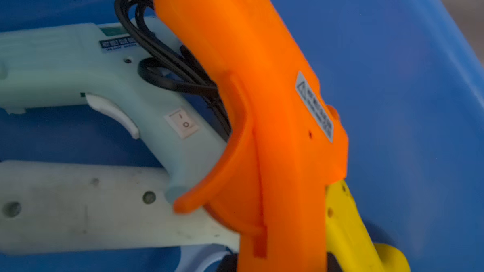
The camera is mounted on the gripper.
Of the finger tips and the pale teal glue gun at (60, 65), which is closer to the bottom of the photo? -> The finger tips.
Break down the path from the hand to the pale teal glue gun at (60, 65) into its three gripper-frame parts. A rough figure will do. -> Left 10 centimeters, up 5 centimeters, forward 6 centimeters.
